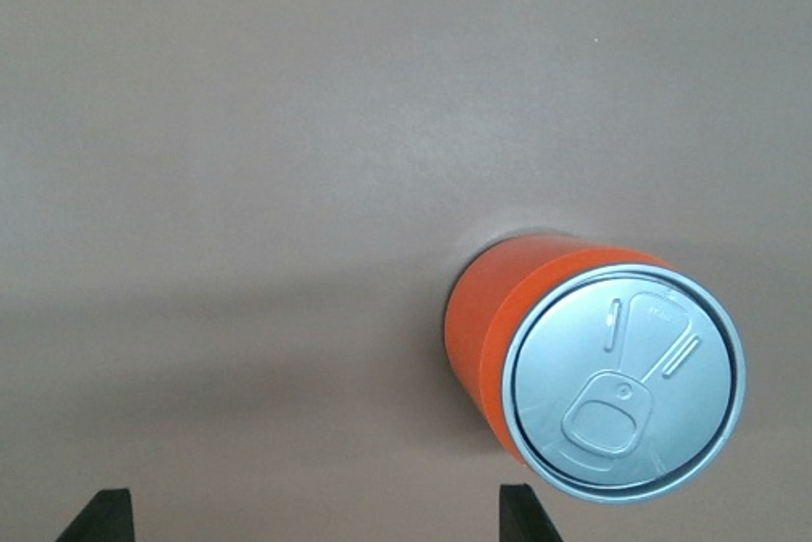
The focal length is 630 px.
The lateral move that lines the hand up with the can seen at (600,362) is 174 millimeters right.
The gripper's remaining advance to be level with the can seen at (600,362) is 248 millimeters.
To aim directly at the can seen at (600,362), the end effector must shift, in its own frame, down.
